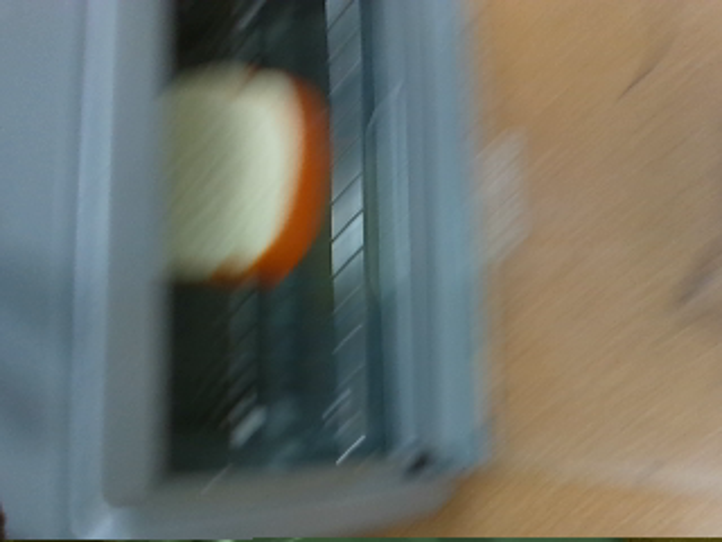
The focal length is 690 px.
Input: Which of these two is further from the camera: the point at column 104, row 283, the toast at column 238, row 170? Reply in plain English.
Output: Looking at the point at column 104, row 283 and the toast at column 238, row 170, the one further back is the toast at column 238, row 170.
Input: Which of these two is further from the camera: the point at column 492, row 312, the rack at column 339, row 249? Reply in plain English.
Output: Looking at the point at column 492, row 312 and the rack at column 339, row 249, the one further back is the point at column 492, row 312.
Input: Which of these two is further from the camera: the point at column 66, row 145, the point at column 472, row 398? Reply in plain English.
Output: Looking at the point at column 66, row 145 and the point at column 472, row 398, the one further back is the point at column 472, row 398.
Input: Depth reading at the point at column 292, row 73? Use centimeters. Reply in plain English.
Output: The point at column 292, row 73 is at a depth of 33.1 cm.
